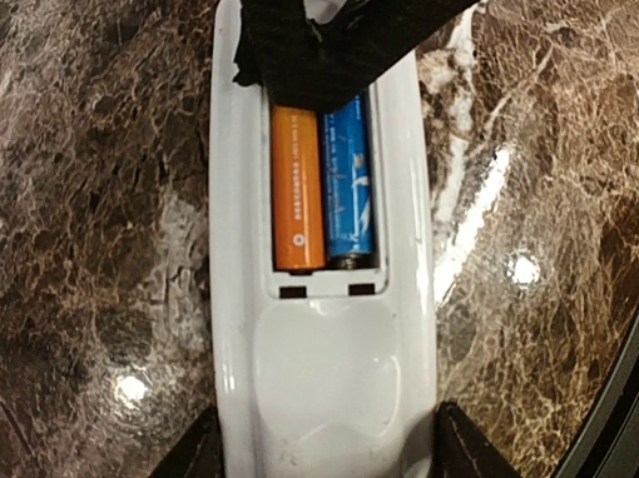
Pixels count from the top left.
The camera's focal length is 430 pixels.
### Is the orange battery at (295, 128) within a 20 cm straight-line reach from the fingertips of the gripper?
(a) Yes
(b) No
a

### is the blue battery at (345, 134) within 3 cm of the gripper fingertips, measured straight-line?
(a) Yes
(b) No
b

